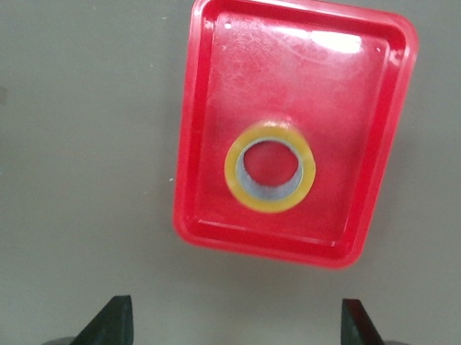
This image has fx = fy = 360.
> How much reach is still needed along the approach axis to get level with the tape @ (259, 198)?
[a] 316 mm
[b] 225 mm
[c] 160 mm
a
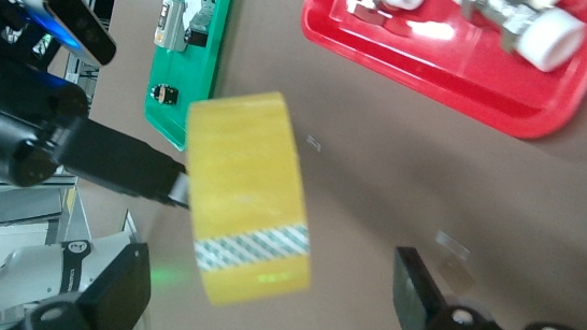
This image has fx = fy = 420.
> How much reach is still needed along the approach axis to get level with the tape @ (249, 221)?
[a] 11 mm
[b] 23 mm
b
